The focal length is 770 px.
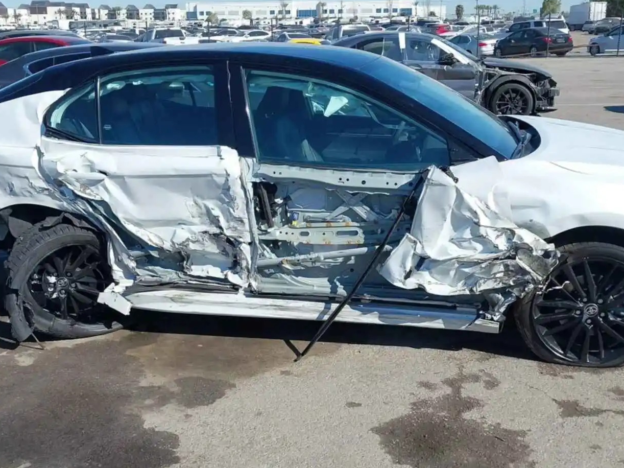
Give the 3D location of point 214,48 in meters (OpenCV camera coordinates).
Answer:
(-0.57, -1.08, 4.55)

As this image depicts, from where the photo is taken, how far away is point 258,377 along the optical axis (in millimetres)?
4263

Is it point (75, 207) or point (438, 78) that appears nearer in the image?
point (75, 207)

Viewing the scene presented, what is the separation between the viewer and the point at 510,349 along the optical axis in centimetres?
453

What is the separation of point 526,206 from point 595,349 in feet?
2.99

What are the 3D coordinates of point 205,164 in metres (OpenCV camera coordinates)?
(-0.59, -0.38, 4.25)

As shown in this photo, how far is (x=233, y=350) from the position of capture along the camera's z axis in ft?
15.1

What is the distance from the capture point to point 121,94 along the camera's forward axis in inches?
179

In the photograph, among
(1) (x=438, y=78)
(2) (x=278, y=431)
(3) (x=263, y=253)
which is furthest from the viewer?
(1) (x=438, y=78)

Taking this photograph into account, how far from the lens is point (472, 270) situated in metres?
4.06

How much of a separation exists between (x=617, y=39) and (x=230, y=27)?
811 inches

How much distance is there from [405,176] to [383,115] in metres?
0.38

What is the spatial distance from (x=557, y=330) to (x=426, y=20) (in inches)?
2125

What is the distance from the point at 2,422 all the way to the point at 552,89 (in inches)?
455

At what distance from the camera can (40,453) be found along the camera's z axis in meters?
3.55

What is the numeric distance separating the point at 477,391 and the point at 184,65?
2.45m

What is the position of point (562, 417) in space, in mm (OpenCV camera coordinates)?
(1234, 905, 3766)

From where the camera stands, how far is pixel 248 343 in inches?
185

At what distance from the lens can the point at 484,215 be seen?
13.0 feet

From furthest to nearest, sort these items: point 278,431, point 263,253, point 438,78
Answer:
point 438,78, point 263,253, point 278,431

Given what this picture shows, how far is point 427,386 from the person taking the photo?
4.12 m

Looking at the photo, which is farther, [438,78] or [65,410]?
[438,78]
